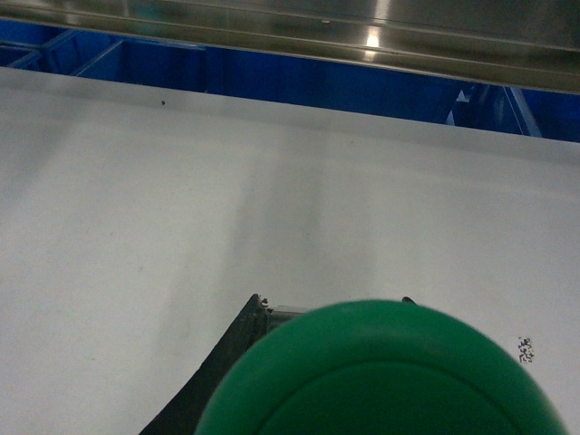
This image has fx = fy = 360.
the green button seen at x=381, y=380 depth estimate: 6 cm
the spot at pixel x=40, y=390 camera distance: 22 cm
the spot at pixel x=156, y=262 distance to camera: 28 cm
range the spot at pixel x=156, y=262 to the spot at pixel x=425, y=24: 27 cm
